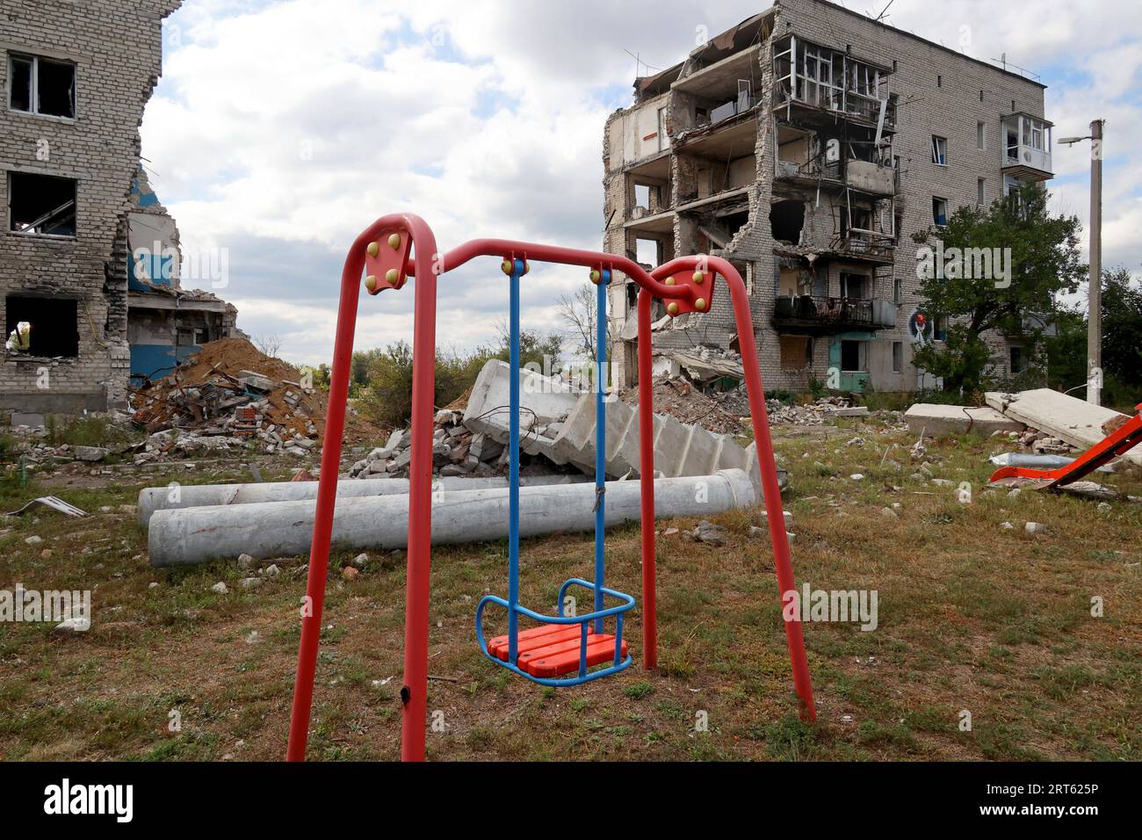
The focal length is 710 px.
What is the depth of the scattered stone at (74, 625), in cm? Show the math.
Edges: (54, 627), (91, 625)
Actual span ≈ 23.0 cm
Span in pixels = √((91 - 54)² + (627 - 625)²) = 37 px
Distance = focal length × actual span / span in pixels = 710 × 23.0 / 37 = 441.4 cm
